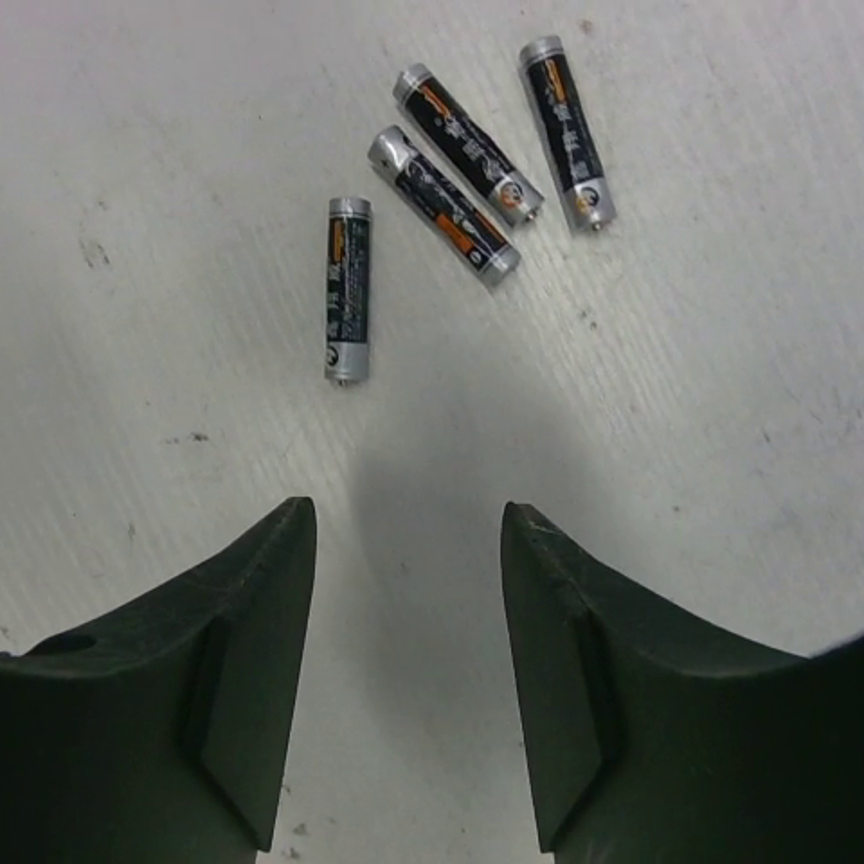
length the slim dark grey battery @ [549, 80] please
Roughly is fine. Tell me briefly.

Somewhere around 4 centimetres.

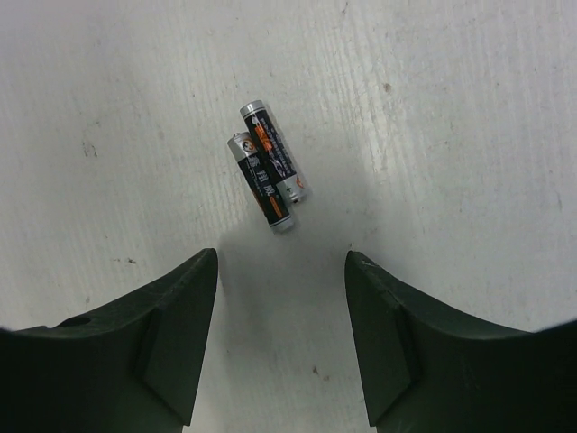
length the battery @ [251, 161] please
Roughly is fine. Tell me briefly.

Somewhere around 4 centimetres.

